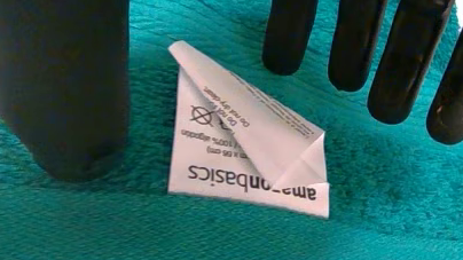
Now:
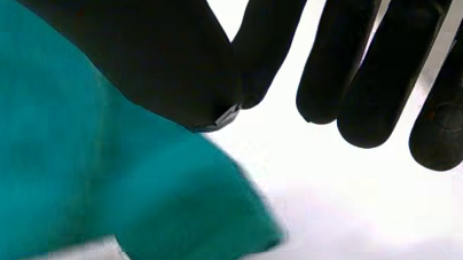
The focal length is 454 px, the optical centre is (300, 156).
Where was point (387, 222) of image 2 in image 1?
out of view
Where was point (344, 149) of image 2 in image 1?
out of view
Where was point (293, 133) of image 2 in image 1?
out of view
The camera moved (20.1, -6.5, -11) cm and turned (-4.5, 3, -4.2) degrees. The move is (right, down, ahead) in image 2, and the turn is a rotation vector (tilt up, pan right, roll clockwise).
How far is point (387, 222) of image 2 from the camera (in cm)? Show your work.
In image 1: out of view, so can't triangulate
Estimated depth ~ 54.4 cm
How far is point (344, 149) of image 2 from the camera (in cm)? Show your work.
In image 1: out of view, so can't triangulate
Estimated depth ~ 56.6 cm
